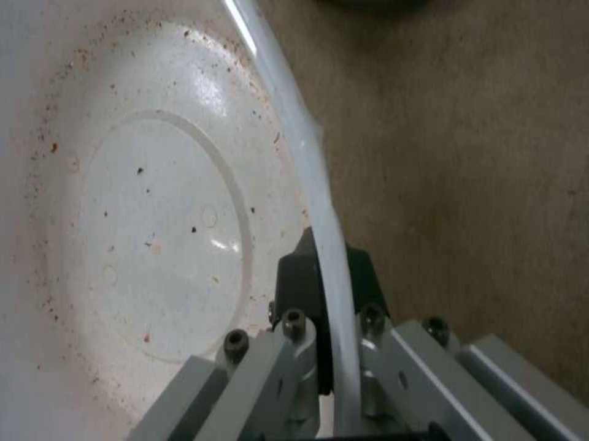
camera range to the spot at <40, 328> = 18.2 cm
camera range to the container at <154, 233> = 18.0 cm
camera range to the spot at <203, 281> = 17.7 cm
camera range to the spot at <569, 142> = 57.8 cm
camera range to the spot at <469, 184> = 65.9 cm
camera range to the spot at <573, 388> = 64.5 cm
